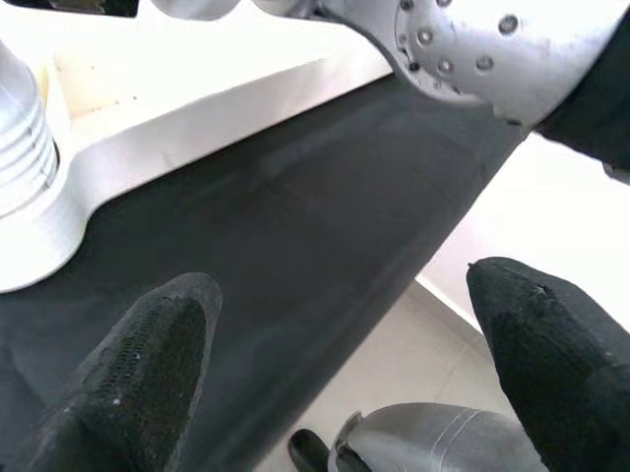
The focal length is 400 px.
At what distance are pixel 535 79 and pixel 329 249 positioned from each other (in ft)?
0.523

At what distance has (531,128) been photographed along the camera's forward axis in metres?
0.147

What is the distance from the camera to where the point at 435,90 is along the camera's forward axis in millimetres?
145

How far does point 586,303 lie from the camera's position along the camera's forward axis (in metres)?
0.072

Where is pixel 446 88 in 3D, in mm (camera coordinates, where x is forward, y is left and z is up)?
(143, -45, 53)

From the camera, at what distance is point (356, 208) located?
29.4 cm

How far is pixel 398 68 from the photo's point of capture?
0.479 ft

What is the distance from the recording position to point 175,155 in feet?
0.817

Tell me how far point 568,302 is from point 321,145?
267 millimetres

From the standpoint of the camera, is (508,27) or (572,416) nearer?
(572,416)

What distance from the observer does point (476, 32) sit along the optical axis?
0.127 meters

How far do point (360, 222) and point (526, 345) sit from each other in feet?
0.701

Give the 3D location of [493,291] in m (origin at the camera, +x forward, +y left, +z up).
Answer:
(0.089, -0.038, -0.012)

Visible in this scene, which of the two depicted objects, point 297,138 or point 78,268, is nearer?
point 78,268

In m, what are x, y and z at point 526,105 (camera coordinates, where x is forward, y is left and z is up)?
(0.136, -0.070, 0.045)

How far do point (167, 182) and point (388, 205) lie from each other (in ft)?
0.513

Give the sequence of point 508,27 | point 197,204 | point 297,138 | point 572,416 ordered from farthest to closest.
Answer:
point 297,138
point 197,204
point 508,27
point 572,416

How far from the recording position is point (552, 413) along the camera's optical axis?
7.0cm

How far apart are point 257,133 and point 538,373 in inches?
10.50

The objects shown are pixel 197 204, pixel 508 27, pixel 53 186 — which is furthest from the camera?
pixel 197 204

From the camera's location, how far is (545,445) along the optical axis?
2.83 inches

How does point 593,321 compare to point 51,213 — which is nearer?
point 593,321

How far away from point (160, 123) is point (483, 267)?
0.191m
